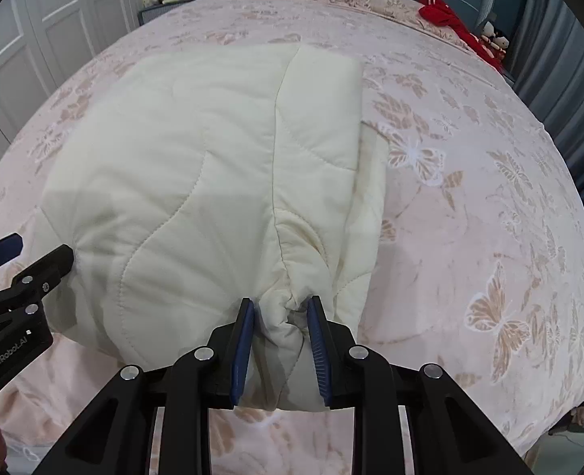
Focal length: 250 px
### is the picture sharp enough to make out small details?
yes, it's fairly sharp and evenly lit, so even the stitching shows up.

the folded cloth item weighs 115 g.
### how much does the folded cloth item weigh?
115 g

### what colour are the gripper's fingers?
black

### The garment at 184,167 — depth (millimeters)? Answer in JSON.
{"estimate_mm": 110}

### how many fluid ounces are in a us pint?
16 fluid ounces

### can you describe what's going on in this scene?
a black gripper is pinching the edge of a folded cream piece of clothing with visible seams. it's lying on a pale pinkish surface covered in a butterfly print, which looks like a bed. there's something red near the top right corner.

